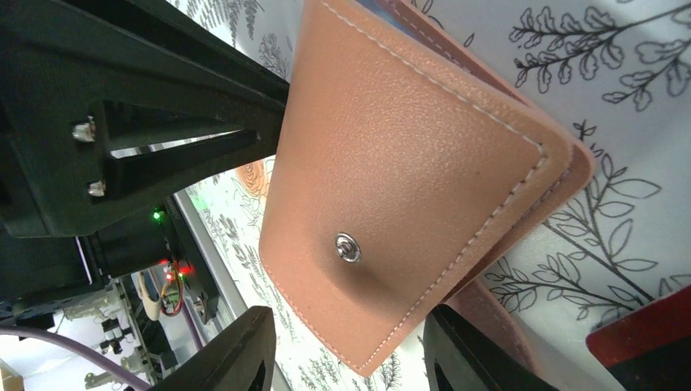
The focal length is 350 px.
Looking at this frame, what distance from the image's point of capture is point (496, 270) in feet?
0.28

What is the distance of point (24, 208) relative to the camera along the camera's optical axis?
0.295ft

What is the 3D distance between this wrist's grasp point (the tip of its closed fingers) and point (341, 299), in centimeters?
0.9

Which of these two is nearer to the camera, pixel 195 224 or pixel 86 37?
pixel 86 37

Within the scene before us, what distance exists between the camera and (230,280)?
0.28 metres

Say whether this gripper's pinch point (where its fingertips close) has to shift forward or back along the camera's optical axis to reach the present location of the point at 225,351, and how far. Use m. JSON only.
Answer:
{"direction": "back", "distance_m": 0.029}

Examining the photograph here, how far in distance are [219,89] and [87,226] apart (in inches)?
2.24

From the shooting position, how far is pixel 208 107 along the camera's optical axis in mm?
99

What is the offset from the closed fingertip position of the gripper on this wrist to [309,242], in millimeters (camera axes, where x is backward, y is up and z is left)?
(-4, 22, 13)

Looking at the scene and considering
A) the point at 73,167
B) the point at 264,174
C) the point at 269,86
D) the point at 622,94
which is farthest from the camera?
the point at 264,174

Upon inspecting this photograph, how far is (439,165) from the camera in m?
0.07

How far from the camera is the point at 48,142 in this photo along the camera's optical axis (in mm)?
79

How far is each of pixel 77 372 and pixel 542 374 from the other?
3.93 meters

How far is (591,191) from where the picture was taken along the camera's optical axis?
0.07 meters

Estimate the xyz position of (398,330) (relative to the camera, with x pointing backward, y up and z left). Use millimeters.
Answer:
(-95, -36, -14)

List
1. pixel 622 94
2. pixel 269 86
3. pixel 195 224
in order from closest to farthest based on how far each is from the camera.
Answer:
1. pixel 622 94
2. pixel 269 86
3. pixel 195 224

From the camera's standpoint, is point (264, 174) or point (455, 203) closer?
point (455, 203)

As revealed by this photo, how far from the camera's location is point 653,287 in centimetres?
6.2

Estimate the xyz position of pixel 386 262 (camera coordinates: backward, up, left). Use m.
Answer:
(-0.085, -0.015, -0.010)

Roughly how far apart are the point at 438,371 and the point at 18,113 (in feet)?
0.36

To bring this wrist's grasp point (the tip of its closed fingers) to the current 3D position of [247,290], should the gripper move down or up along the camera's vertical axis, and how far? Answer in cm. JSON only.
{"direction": "down", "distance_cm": 3.1}

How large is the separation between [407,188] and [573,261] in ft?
0.12

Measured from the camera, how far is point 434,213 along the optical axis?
72 millimetres

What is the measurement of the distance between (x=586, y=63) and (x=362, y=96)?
4.1 centimetres

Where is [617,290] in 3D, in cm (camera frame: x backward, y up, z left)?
(-6.6, -1.8, -5.2)

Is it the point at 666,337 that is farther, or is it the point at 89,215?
the point at 89,215

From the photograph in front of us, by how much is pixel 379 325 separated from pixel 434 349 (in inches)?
0.65
